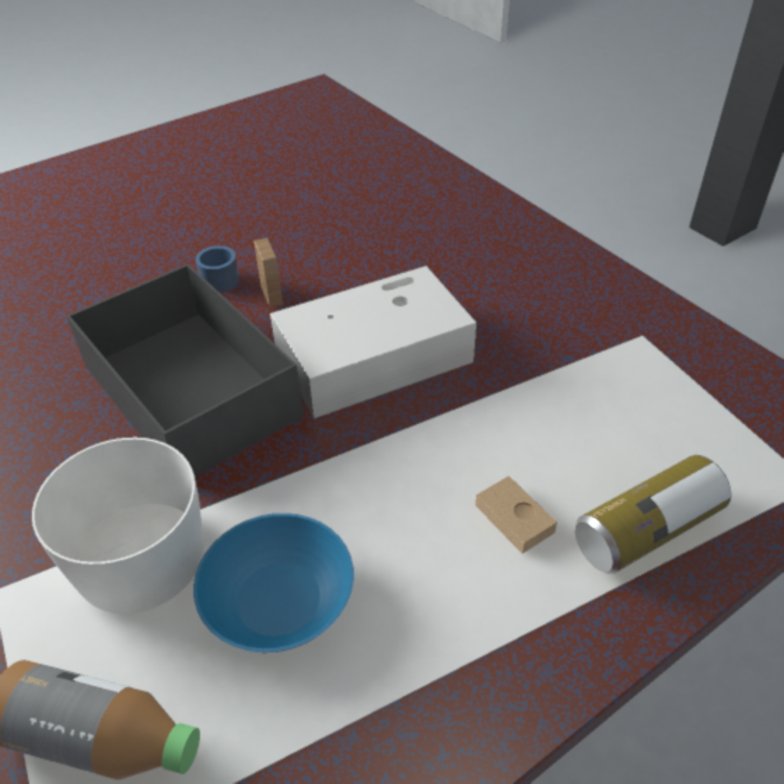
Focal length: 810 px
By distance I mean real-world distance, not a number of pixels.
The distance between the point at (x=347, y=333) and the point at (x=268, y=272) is 148 mm.
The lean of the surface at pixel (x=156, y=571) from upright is 5°.
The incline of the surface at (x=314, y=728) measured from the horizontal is 0°.
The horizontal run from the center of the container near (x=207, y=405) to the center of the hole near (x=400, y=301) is 232 mm.
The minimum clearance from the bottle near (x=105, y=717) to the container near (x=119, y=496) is 62 mm.
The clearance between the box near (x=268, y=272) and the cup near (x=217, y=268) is 29 mm.
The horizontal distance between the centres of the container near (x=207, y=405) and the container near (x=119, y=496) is 205 mm.
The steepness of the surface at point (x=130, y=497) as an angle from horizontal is 82°.
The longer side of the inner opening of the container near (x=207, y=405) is 206 mm.
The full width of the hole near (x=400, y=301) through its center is 18 mm.
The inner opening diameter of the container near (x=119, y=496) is 122 mm.
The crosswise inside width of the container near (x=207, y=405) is 134 mm.
